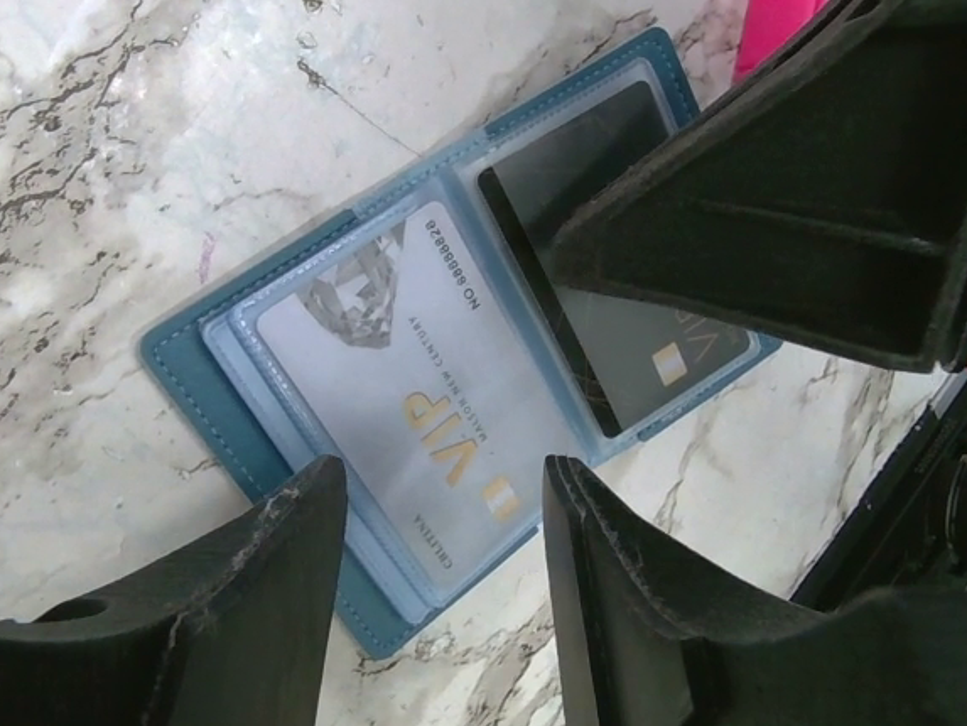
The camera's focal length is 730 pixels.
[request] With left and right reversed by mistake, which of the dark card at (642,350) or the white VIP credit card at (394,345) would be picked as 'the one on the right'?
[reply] The white VIP credit card
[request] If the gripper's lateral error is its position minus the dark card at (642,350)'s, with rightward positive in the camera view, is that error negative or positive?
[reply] Negative
